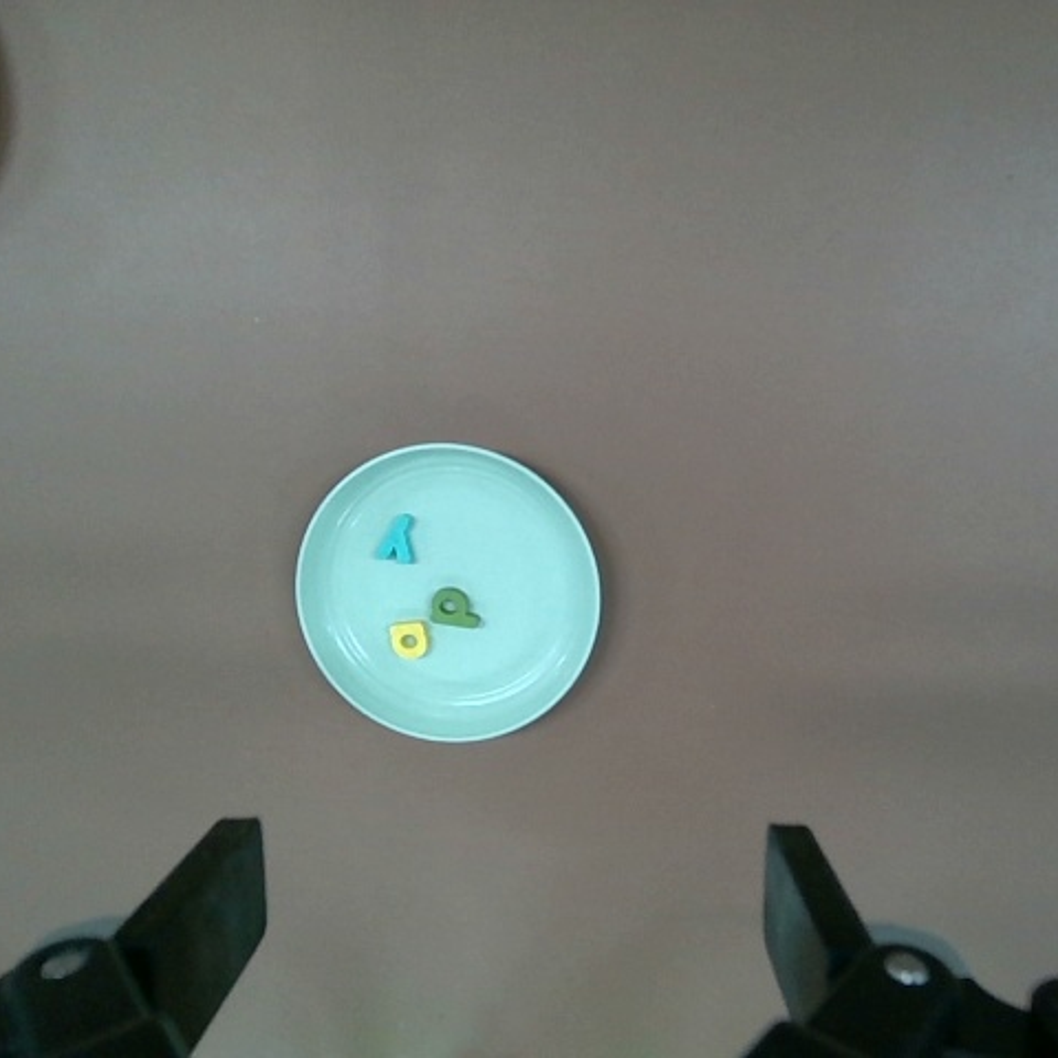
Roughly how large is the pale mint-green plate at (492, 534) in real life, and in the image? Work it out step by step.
True size ≈ 19.8 cm
Edge pixels: (296, 591), (598, 591)
Size in pixels = 598 - 296 = 302 px
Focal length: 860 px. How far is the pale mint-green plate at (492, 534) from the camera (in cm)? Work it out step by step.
Depth = focal length * true size / size in pixels = 860 * 19.8 / 302 = 56.4 cm
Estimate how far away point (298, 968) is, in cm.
63.9
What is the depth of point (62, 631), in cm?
60.2
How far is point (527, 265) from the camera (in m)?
0.533
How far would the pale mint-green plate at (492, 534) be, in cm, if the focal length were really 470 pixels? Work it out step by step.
Depth = focal length * true size / size in pixels = 470 * 19.8 / 302 = 30.8 cm
